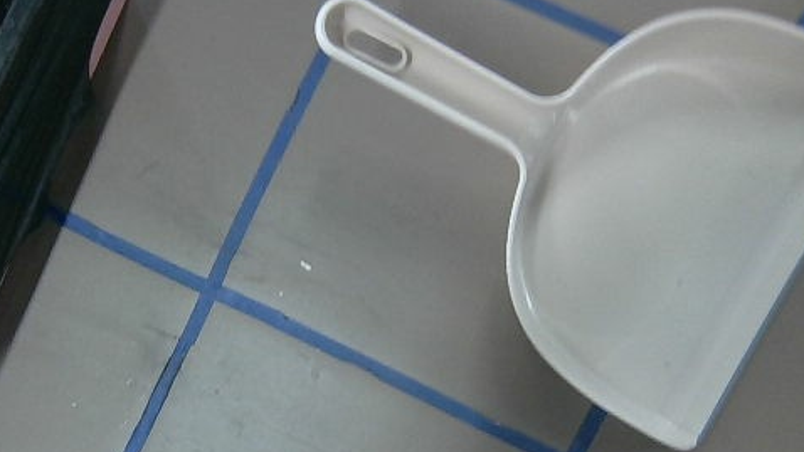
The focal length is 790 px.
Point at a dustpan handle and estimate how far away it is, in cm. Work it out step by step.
Pixel: (357, 34)
Endpoints: (320, 9), (543, 137)
Size in the image = √((543 - 320)² + (137 - 9)²) = 257 px
True size ≈ 14.0 cm
Depth = focal length · true size / size in the image = 790 · 14.0 / 257 = 43.0 cm
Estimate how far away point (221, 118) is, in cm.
48.6
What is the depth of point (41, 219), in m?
0.501
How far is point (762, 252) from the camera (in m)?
0.444
